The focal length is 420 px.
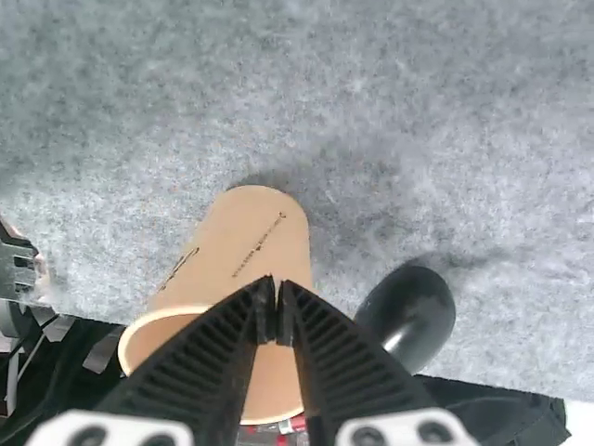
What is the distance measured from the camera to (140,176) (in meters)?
0.211

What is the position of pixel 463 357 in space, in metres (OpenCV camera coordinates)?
(0.114, 0.093, 0.284)

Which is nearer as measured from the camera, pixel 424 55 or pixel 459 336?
pixel 424 55

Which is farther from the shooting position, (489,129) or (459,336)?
(459,336)

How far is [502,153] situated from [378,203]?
6.8 cm

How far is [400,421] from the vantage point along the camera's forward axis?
7.6 centimetres

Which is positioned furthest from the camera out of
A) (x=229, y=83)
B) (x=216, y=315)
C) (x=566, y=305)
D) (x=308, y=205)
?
(x=566, y=305)

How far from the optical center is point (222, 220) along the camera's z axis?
0.188 metres

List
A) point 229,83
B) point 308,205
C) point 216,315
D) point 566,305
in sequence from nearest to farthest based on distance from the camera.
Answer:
1. point 216,315
2. point 229,83
3. point 308,205
4. point 566,305

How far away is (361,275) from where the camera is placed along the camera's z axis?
248 mm

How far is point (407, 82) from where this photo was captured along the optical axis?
0.650 ft

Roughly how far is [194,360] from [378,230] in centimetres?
15.8

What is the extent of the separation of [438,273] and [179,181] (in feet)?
0.514

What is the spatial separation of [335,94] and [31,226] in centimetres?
16.8

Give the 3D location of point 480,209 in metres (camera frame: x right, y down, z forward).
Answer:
(0.103, -0.005, 0.233)

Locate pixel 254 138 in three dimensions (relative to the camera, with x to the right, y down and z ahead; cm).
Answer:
(-1.9, -3.9, 20.5)

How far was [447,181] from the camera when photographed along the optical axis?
224 mm

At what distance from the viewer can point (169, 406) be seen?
8.3cm

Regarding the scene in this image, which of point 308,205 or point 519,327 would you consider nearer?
point 308,205

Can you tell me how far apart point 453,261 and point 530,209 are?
0.050 metres

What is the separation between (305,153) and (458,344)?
0.549ft

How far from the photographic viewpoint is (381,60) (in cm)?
19.3

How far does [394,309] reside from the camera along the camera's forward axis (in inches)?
9.27
